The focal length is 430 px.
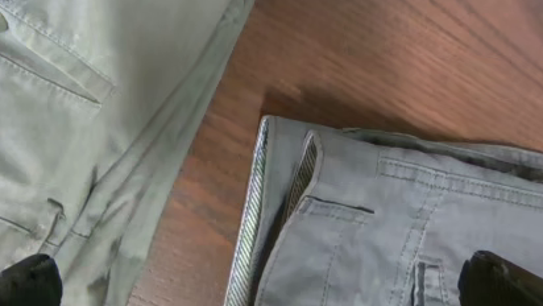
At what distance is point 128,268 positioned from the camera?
231 mm

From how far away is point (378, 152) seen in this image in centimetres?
26.8

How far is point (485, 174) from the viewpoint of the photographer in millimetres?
296

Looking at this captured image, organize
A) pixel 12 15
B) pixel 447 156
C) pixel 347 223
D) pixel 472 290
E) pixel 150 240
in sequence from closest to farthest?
pixel 472 290
pixel 12 15
pixel 150 240
pixel 347 223
pixel 447 156

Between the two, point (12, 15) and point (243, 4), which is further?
point (243, 4)

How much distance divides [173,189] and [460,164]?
0.188 meters

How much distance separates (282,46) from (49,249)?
0.169m

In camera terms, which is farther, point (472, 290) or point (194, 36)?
point (194, 36)

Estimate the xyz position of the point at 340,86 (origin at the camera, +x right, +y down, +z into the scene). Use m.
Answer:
(0.044, -0.043, 0.272)

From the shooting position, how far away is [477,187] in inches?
11.55

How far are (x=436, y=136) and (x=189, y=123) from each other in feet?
0.548

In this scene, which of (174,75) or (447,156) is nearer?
(174,75)

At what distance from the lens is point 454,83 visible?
0.972 ft

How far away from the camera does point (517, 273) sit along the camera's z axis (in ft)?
0.271

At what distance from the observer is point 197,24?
0.719 feet

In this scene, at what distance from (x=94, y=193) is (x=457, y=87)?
0.796 ft

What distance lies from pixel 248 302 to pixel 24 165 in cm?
13.8

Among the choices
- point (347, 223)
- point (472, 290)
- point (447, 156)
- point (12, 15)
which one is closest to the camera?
point (472, 290)

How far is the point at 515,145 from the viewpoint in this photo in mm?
310

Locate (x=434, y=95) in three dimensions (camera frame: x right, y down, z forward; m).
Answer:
(0.111, -0.039, 0.292)

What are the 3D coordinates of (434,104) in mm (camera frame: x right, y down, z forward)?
(111, -33, 291)

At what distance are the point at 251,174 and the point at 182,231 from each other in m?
0.050

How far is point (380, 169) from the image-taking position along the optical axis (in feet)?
0.884
